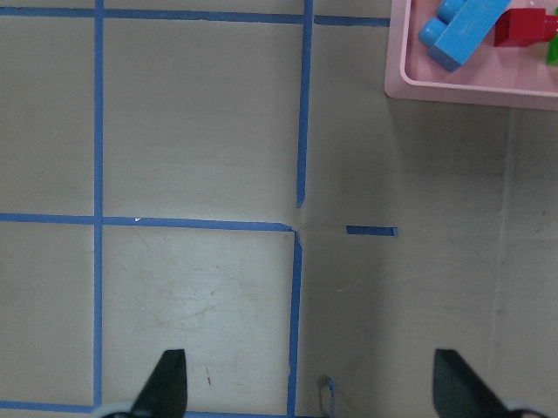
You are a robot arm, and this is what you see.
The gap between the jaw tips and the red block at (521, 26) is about 17.1 inches.
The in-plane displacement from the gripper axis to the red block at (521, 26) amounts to 9.3 inches to the right and 8.6 inches up.
